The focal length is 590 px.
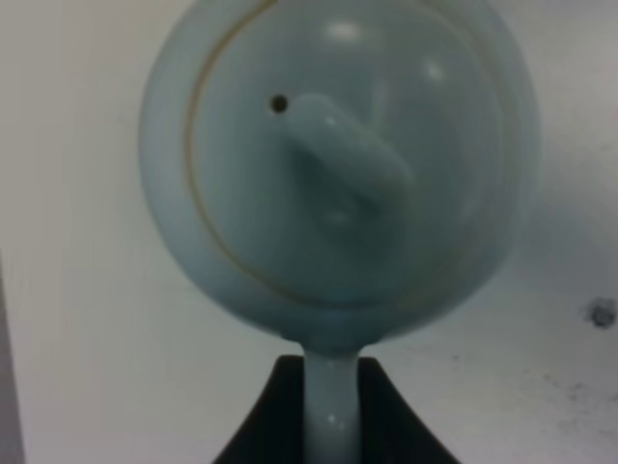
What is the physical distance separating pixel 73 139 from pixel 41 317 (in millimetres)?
93

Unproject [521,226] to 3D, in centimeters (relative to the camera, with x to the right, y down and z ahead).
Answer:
(7.8, -0.1, 21.5)

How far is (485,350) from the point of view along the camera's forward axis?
0.228 m

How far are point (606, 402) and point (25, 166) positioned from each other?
10.13 inches

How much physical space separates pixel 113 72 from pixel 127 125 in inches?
0.81

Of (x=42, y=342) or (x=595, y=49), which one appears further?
(x=42, y=342)

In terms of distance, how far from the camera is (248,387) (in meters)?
0.251

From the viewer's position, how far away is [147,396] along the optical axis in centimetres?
26.8

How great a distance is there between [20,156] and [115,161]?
0.050 meters

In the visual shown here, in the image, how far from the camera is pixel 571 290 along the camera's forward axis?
0.215 meters

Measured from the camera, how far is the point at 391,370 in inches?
9.57

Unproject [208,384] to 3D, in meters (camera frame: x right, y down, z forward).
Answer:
(-0.043, 0.067, 0.256)

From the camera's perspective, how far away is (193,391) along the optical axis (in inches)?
10.19

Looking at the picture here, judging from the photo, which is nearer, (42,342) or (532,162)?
(532,162)

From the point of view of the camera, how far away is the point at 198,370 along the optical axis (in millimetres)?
256

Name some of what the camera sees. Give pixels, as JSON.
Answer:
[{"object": "domed lid", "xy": [425, 145]}, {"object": "blue porcelain teapot", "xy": [338, 164]}]

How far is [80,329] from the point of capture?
27.7 centimetres
